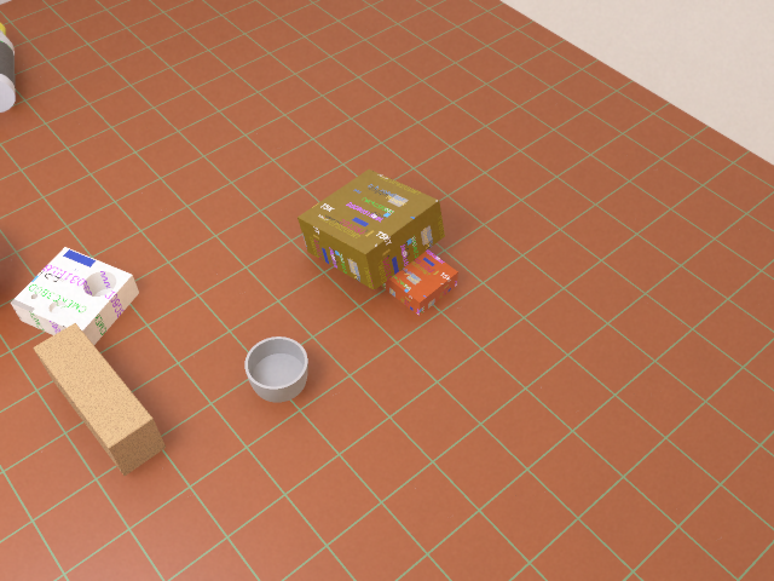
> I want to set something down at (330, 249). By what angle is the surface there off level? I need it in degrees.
90
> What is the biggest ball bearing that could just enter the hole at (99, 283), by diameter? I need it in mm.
32
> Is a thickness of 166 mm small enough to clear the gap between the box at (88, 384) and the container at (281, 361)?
no
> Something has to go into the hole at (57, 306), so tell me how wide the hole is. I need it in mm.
16
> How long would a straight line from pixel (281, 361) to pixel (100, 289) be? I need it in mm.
209
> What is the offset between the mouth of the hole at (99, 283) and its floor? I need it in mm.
27
